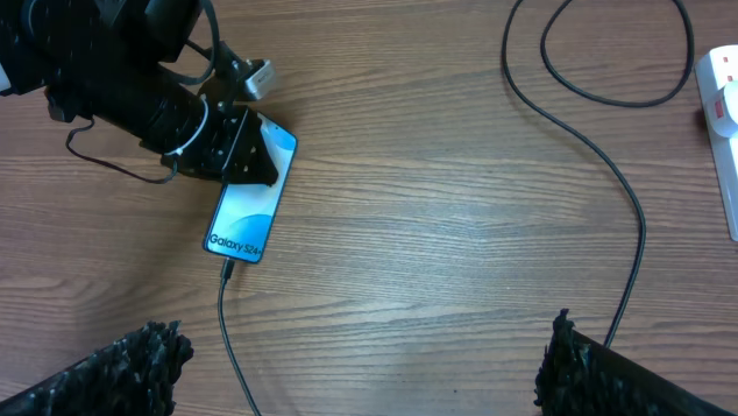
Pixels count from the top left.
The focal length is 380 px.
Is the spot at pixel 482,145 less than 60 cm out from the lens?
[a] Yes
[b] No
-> a
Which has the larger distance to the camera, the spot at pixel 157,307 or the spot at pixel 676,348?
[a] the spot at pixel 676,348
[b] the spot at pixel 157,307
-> b
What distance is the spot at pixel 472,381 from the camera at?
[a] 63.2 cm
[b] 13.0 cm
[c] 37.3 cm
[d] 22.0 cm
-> c
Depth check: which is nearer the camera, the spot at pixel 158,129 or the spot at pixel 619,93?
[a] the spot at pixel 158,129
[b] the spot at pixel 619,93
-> a
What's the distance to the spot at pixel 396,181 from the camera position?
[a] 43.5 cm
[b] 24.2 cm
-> a
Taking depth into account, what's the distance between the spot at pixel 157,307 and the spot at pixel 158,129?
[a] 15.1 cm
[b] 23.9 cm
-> b
